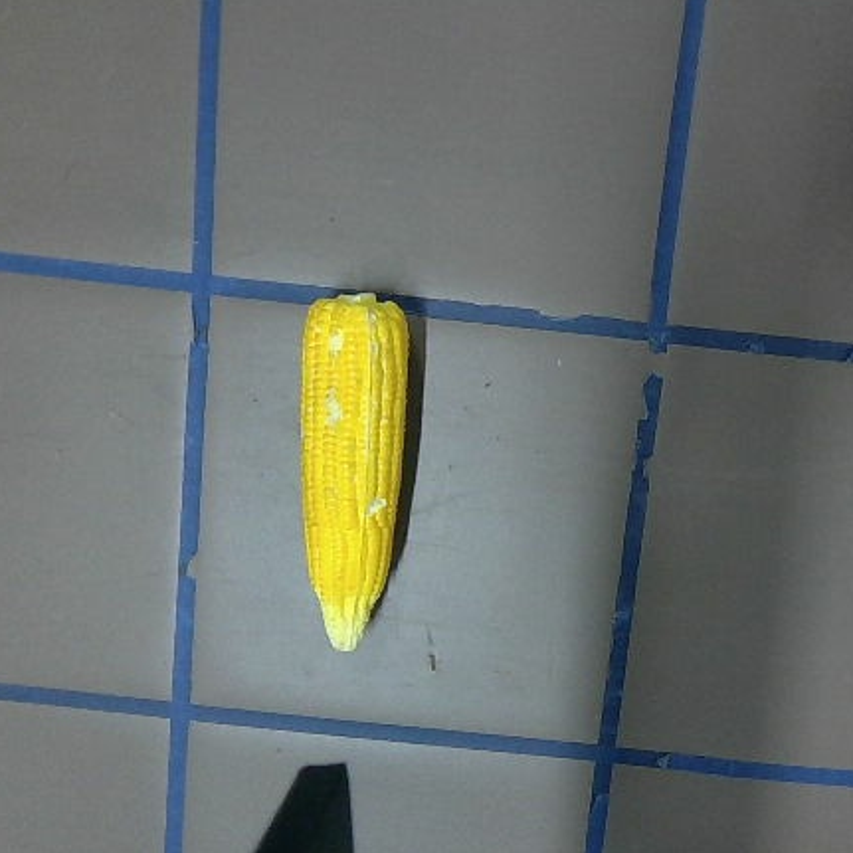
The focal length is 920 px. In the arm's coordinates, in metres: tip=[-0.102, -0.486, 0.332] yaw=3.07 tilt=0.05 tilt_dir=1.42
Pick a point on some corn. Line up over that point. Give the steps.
Corn: pixel (355, 355)
Spot straight below the gripper: (577, 462)
Gap right in the image: about -0.109 m
Gap up in the image: about 0.060 m
Image right, in the arm's axes = (cos(yaw), sin(yaw)) = (cos(3.07), sin(3.07)) = (-0.997, 0.072)
Image up, in the arm's axes = (-sin(yaw), cos(yaw)) = (-0.072, -0.997)
Move = gap right * image right + gap up * image up = -0.109 * (-0.997, 0.072) + 0.060 * (-0.072, -0.997) = (0.104, -0.068) m
Goal = tip + move = (-0.102, -0.486) + (0.104, -0.068) = (0.002, -0.554) m
Length of the move = sqrt(0.104^2 + (-0.068)^2) = 0.124 m
Lined up before the move (within 0.02 m)? 0.124 >= 0.02, so no
